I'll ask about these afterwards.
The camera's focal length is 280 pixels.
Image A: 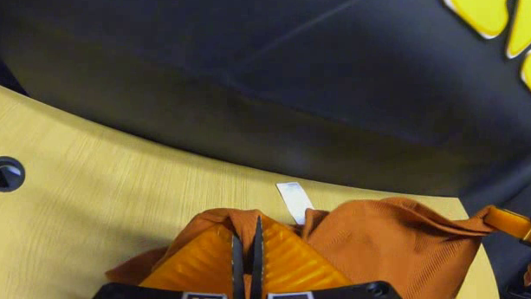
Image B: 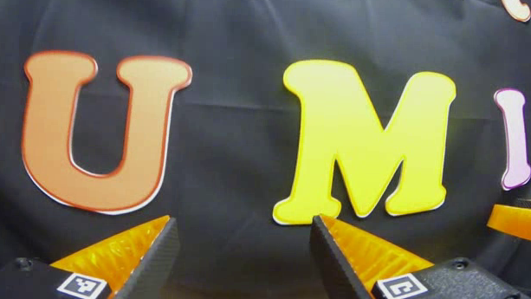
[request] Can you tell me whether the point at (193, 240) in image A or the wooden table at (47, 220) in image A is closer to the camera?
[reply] the point at (193, 240) in image A
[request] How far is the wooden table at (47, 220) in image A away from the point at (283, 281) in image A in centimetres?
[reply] approximately 24.2cm
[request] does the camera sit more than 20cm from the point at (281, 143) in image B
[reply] yes
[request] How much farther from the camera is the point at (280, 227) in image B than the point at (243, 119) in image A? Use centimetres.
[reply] 13.6cm
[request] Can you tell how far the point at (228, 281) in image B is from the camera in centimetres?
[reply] approximately 41.4cm
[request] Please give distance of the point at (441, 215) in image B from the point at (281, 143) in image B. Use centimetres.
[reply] approximately 35.6cm
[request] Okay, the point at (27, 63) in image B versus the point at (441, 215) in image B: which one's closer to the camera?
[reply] the point at (27, 63) in image B
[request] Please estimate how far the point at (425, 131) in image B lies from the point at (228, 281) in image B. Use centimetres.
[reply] approximately 44.2cm
